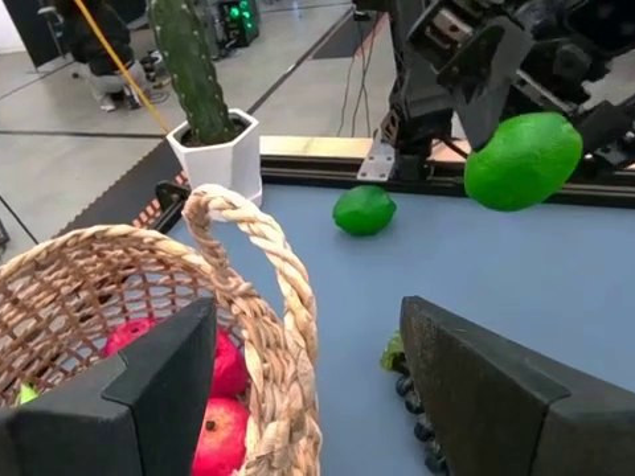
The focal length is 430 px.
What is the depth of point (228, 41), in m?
4.64
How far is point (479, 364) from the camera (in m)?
0.07
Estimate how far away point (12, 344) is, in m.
0.38
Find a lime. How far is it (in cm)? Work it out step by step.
Pixel: (520, 169)
Endpoints: (494, 135), (554, 193)
Apparent size = √((554 - 494)² + (193 - 135)²) = 83 px
True size ≈ 4.7 cm
Distance = focal length · true size / apparent size = 430 · 4.7 / 83 = 24.3 cm
